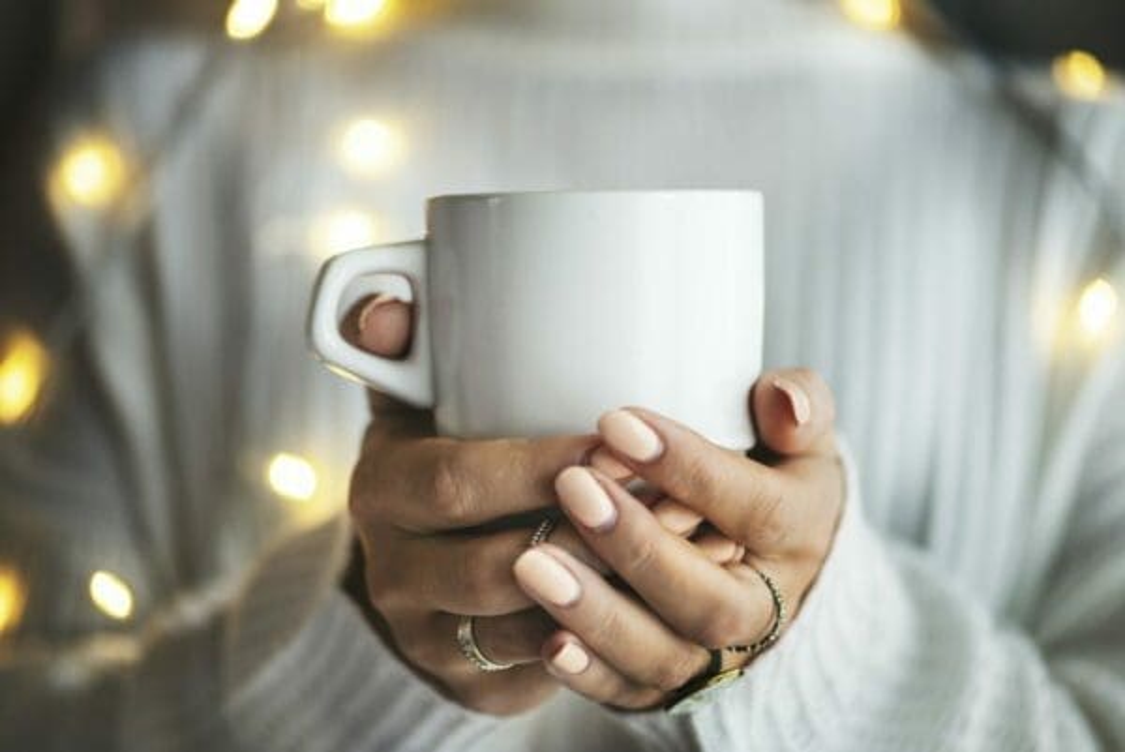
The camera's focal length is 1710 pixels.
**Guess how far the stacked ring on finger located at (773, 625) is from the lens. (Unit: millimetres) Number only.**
457

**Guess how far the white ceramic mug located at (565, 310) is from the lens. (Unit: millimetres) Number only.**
411

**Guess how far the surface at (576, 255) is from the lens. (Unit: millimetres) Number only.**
407

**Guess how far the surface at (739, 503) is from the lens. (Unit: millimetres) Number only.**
433

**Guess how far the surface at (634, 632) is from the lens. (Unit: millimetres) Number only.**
429

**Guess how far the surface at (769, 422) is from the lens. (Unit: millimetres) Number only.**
443

